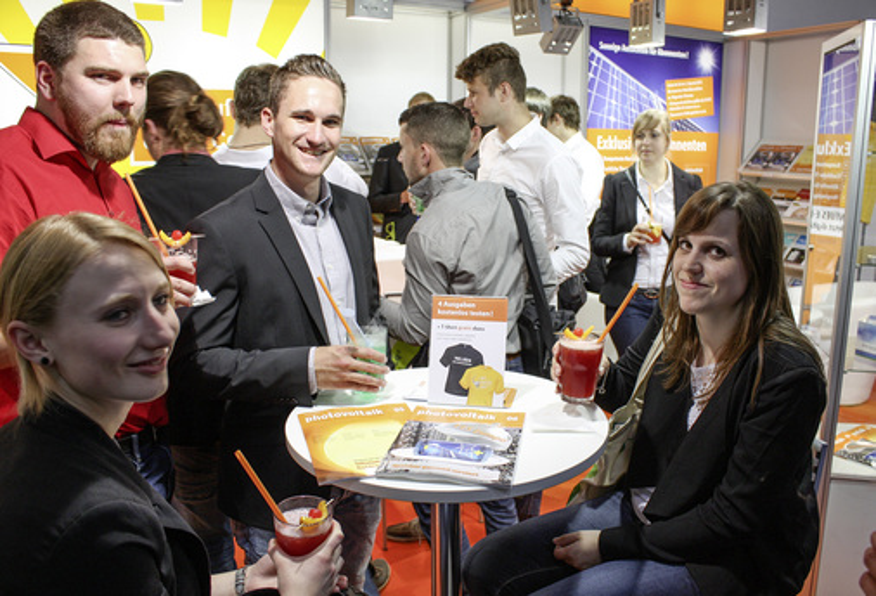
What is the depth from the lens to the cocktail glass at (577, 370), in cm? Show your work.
Edge pixels: (579, 339), (579, 402)
Real size across the line of sight ≈ 16.7 cm
Apparent size = 402 - 339 = 63 px
Focal length ≈ 720 px
Distance from the camera = focal length · real size / apparent size = 720 · 16.7 / 63 = 190.9 cm
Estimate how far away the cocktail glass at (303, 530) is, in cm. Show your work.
Edge pixels: (302, 495), (302, 557)
Real size across the line of sight ≈ 11.7 cm
Apparent size = 557 - 495 = 62 px
Distance from the camera = focal length · real size / apparent size = 720 · 11.7 / 62 = 135.9 cm
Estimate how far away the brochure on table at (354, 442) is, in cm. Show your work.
Edge pixels: (301, 429), (412, 413)
Real size across the line of sight ≈ 27.1 cm
Apparent size = √((412 - 301)² + (429 - 413)²) = 112 px
Distance from the camera = focal length · real size / apparent size = 720 · 27.1 / 112 = 174.2 cm
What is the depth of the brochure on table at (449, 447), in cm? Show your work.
Edge pixels: (392, 441), (517, 452)
Real size across the line of sight ≈ 28.9 cm
Apparent size = √((517 - 392)² + (452 - 441)²) = 125 px
Distance from the camera = focal length · real size / apparent size = 720 · 28.9 / 125 = 166.5 cm
